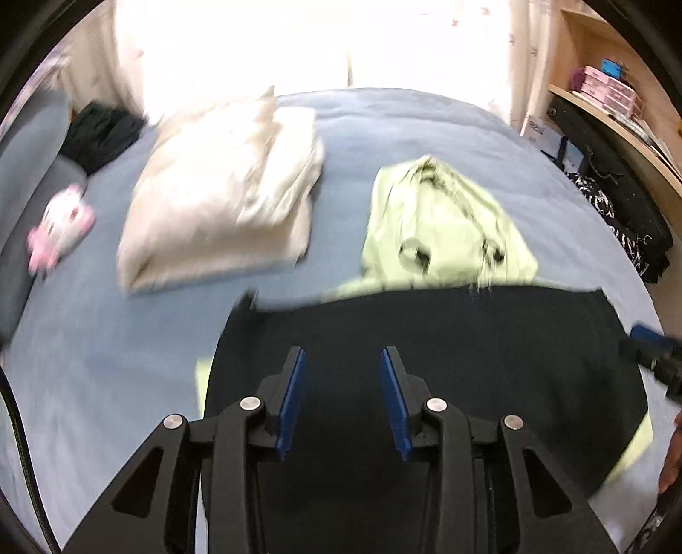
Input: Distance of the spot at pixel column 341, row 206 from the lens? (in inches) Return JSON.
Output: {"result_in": 14.4}
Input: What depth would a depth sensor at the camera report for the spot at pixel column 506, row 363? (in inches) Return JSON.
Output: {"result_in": 8.2}
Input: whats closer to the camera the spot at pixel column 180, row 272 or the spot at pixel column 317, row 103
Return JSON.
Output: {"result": "spot at pixel column 180, row 272"}
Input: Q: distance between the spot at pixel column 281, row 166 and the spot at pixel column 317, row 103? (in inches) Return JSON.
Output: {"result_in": 23.8}
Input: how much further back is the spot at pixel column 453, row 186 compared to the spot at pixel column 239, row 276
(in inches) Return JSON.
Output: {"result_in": 3.4}
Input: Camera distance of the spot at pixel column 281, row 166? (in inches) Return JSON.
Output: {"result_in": 10.5}
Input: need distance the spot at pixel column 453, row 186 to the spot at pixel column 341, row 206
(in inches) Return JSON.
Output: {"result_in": 7.8}
